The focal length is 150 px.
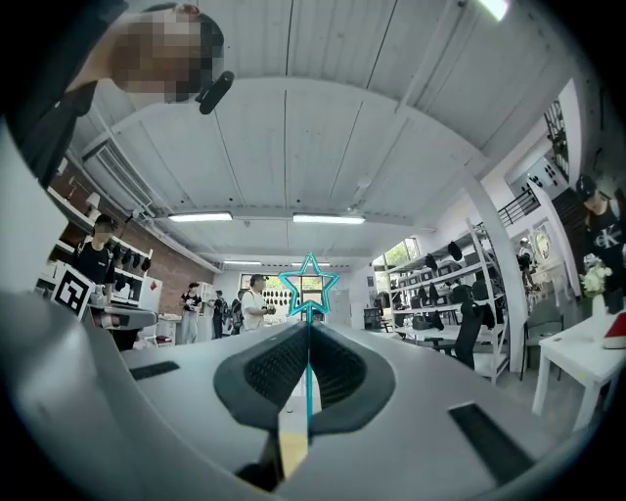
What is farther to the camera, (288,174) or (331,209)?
(331,209)

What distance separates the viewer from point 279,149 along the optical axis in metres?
1.564

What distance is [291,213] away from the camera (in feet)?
8.423

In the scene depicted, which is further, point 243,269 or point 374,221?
point 243,269

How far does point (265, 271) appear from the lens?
5.495 meters

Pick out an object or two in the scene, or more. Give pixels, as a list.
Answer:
- star stick (310, 285)

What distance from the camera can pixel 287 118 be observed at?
4.015 ft

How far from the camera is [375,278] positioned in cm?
598.9

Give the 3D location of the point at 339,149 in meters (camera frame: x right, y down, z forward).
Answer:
(0.327, -1.202, 1.579)

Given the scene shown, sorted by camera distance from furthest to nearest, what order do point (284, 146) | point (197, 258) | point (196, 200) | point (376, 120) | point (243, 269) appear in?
1. point (243, 269)
2. point (197, 258)
3. point (196, 200)
4. point (284, 146)
5. point (376, 120)

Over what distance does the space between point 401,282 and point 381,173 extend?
87.13 inches

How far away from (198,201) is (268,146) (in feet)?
5.867

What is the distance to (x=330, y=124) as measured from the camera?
129.5 centimetres

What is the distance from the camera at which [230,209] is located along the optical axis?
97.18 inches

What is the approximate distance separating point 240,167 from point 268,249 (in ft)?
9.201

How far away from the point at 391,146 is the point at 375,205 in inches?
48.54

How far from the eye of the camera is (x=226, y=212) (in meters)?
2.064

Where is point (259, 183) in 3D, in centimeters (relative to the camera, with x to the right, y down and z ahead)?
(-80.2, -98.1, 205.3)
